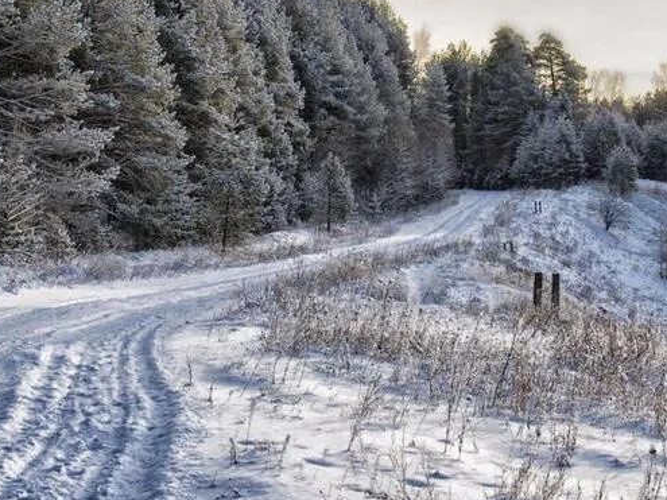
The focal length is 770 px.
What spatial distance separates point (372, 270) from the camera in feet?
69.2

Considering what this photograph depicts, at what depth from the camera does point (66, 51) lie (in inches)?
1006

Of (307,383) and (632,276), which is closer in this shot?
(307,383)

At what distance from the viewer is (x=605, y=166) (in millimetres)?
58982

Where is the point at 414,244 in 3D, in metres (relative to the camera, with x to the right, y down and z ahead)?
(3.49, -0.31, 32.21)

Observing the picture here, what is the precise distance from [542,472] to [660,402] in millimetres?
2807

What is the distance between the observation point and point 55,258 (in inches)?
948

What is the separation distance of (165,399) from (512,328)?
8.73 m

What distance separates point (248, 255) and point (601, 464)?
941 inches

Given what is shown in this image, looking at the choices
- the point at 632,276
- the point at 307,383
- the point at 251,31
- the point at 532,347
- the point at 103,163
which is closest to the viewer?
the point at 307,383

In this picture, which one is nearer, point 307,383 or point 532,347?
point 307,383

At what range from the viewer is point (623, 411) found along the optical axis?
8.35m

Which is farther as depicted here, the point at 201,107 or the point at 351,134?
the point at 351,134

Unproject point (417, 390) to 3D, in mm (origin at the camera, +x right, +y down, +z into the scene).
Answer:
(987, 1572, 8910)

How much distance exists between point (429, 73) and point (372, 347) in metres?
70.3

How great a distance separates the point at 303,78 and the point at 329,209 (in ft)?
49.5

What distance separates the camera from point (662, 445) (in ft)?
23.0

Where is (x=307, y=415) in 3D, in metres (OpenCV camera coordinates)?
(-0.21, 1.54, 7.46)

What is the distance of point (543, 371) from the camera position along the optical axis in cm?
1023

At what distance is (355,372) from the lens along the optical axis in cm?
970

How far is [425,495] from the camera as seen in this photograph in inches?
205

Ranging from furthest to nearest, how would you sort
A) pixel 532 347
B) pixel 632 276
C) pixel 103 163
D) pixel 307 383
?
pixel 632 276
pixel 103 163
pixel 532 347
pixel 307 383

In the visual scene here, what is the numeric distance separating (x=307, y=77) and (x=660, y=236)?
27.3 metres
